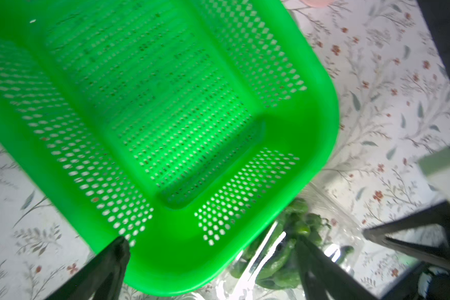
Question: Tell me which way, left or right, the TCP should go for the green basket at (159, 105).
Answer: Relative to my fingers, the green basket is on my left.

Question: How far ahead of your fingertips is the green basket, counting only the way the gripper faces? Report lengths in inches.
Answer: Depth-wise, along the approach, the green basket lies in front of the fingers by 7.1 inches.

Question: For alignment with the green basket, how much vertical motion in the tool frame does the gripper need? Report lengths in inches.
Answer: In the gripper frame, the green basket's up/down displacement from the approach line is 1.1 inches up.

